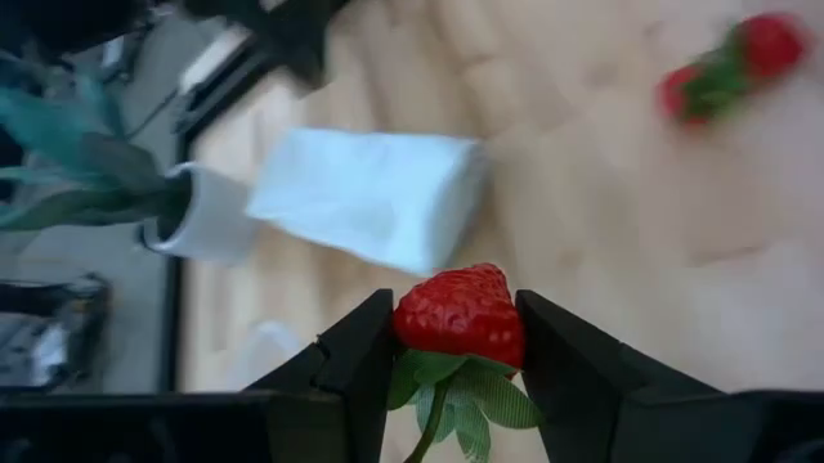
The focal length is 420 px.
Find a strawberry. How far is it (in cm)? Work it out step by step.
Location: (462, 315)
Endpoints: (403, 297), (521, 319)
Apparent size = √((521 - 403)² + (319 - 297)²) = 120 px
Actual size ≈ 2.7 cm
Distance = focal length · actual size / apparent size = 420 · 2.7 / 120 = 9.4 cm
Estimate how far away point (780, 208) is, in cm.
20.6
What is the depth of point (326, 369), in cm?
6.4
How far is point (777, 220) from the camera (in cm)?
20.5
